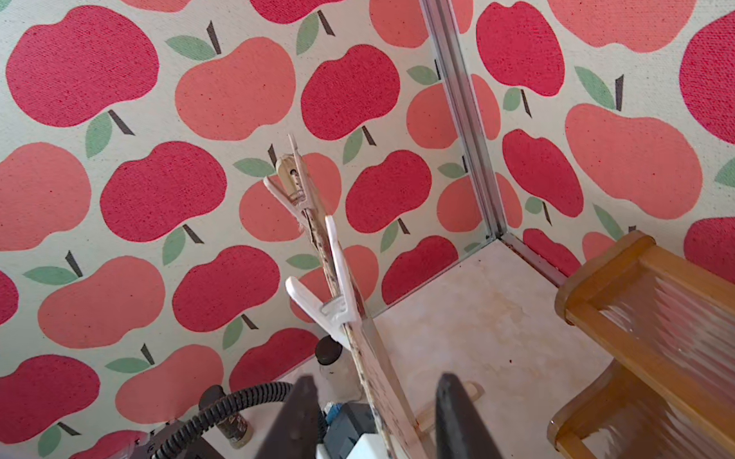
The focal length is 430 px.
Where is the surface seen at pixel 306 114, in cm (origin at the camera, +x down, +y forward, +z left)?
(-18.6, 72.1, 10.4)

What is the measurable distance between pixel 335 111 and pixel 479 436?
2.282 feet

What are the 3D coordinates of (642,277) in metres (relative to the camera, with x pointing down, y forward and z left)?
(0.036, 0.378, -0.235)

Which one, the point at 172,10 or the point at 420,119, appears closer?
the point at 172,10

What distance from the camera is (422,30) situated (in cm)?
72.6

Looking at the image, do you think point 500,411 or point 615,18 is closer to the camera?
point 615,18

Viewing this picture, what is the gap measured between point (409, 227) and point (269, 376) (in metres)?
0.397

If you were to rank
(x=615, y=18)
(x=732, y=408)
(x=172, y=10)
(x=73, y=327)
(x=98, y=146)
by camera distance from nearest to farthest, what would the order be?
(x=732, y=408)
(x=615, y=18)
(x=172, y=10)
(x=98, y=146)
(x=73, y=327)

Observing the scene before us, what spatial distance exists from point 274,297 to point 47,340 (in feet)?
1.194

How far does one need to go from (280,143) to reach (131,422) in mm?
563

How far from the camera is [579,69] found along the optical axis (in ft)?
1.710

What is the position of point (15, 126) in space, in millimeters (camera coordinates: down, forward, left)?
(-136, 593, 490)

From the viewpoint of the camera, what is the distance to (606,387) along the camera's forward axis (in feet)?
1.463

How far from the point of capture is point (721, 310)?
33.6 cm

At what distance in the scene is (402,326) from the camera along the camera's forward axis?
84.4cm

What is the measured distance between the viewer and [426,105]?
2.600 ft

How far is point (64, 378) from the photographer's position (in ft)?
2.574

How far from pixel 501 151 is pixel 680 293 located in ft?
1.562

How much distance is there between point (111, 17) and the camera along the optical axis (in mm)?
567

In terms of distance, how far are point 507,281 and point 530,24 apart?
445 millimetres

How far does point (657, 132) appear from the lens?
0.469m

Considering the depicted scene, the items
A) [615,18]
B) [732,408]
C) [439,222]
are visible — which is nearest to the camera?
[732,408]
